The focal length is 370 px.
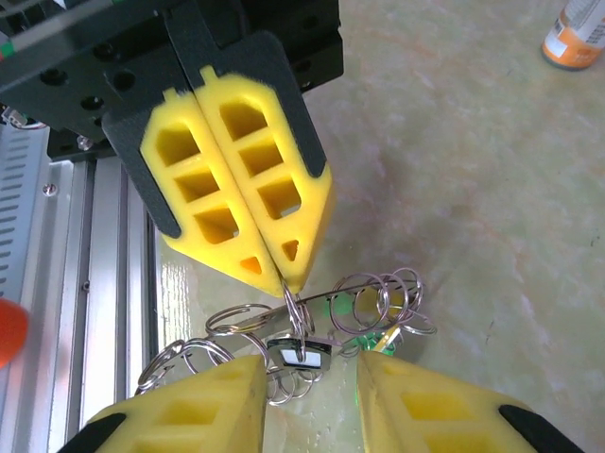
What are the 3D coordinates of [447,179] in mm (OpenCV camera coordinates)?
(121, -40, 313)

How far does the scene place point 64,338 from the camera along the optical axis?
257 millimetres

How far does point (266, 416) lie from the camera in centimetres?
23.1

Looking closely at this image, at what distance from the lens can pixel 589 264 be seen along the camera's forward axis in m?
0.275

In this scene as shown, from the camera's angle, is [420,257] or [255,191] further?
[420,257]

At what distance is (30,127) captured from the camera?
0.341 metres

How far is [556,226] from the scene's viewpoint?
29.0 cm

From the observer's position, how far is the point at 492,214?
0.972ft

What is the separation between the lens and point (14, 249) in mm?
289

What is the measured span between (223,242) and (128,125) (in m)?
0.040

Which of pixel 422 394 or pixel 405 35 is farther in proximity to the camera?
pixel 405 35

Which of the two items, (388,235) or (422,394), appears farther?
(388,235)

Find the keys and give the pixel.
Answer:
(366, 343)

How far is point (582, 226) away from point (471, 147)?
108 mm

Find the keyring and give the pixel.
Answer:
(378, 295)

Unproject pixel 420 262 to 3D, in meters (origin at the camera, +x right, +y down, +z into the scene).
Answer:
(0.087, 0.027, 0.278)

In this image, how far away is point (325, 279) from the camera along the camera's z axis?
27.3 centimetres

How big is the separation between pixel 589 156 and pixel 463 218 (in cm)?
13.9

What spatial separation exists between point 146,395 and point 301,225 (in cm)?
5.5
